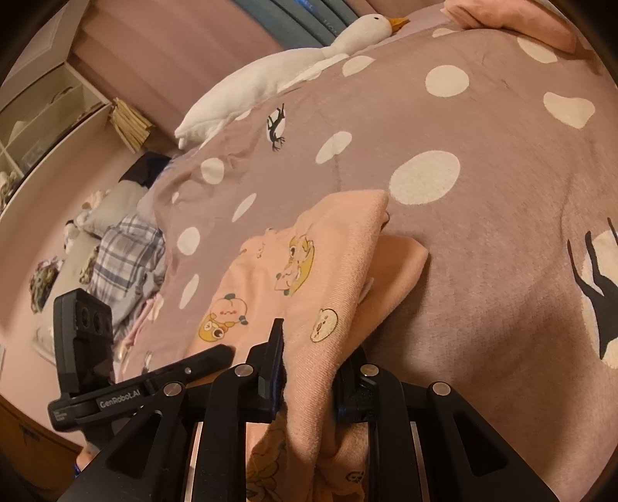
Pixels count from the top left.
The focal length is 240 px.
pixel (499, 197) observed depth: 11 cm
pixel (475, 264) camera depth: 10 cm
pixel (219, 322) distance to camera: 19 cm
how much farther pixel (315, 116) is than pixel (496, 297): 25 cm
